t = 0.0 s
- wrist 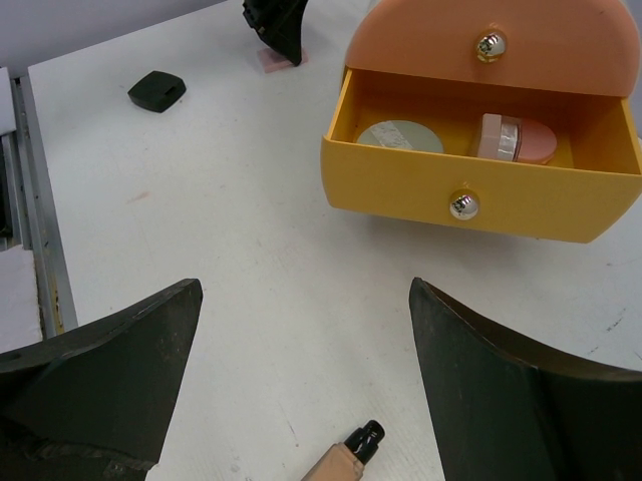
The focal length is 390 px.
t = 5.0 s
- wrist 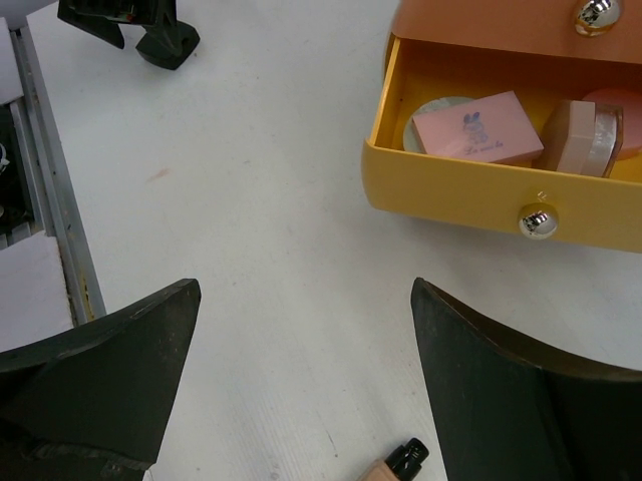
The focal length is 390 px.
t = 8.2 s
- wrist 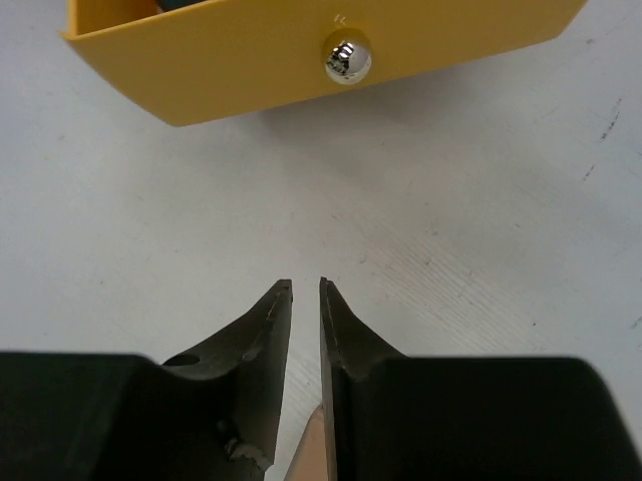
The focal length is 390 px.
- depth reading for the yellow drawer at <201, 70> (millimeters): 174
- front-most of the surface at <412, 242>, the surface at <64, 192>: surface at <412, 242>
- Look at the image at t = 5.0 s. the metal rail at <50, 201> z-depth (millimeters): 480
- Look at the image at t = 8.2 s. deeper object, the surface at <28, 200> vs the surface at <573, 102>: surface at <28, 200>
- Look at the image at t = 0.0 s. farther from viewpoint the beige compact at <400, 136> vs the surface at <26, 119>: surface at <26, 119>
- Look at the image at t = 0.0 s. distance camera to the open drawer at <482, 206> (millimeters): 300
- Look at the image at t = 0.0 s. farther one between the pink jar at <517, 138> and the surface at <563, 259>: surface at <563, 259>
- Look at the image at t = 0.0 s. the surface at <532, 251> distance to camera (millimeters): 423
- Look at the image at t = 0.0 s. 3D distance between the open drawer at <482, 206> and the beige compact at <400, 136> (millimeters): 92
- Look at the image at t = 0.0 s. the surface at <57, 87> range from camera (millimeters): 646
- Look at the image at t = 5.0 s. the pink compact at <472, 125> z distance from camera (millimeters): 267
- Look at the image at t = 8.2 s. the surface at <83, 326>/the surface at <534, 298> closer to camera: surface at <534, 298>
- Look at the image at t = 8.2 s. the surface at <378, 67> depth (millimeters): 187
